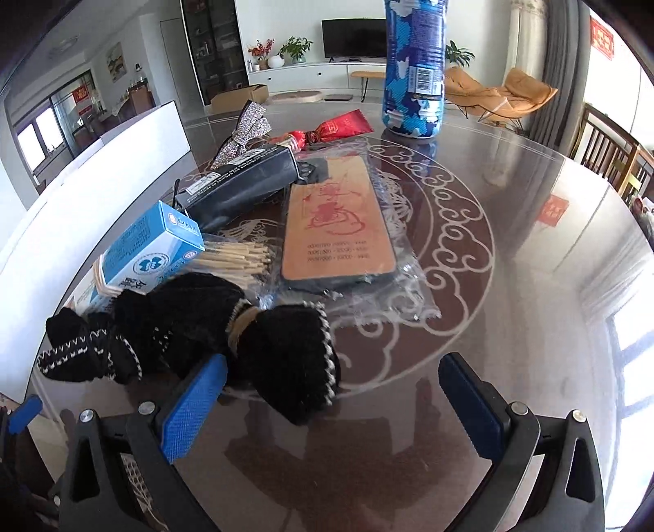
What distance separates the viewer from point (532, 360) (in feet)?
0.39

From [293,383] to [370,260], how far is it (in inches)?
3.56

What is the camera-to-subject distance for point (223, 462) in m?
0.10

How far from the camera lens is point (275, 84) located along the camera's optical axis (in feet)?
7.23

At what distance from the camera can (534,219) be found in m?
0.19

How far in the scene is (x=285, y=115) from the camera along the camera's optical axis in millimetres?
385

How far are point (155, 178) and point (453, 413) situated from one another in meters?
0.44

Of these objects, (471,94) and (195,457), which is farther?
(471,94)

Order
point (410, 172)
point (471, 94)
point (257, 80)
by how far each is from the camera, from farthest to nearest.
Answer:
1. point (257, 80)
2. point (471, 94)
3. point (410, 172)

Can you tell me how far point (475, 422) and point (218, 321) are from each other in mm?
117

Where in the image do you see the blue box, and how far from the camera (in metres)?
(143, 250), 0.104 metres

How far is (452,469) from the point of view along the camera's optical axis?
91mm

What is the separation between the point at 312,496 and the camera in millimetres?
90

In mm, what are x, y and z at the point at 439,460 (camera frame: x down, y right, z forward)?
(91, 56, 95)

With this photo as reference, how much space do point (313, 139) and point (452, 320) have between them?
249mm

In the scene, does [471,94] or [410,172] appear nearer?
[410,172]

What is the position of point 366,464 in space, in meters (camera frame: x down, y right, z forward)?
(0.090, 0.018, 0.099)

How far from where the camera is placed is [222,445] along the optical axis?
106 millimetres
